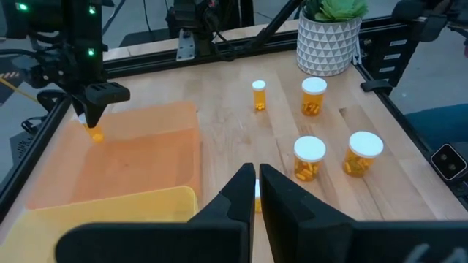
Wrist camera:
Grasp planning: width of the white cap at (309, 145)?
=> I'd estimate 4.4 centimetres.
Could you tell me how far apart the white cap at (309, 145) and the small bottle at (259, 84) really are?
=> I get 18.1 centimetres.
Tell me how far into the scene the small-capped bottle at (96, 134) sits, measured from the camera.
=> Roughly 47.3 centimetres.
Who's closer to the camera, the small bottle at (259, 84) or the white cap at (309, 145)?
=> The white cap is nearer the lens.
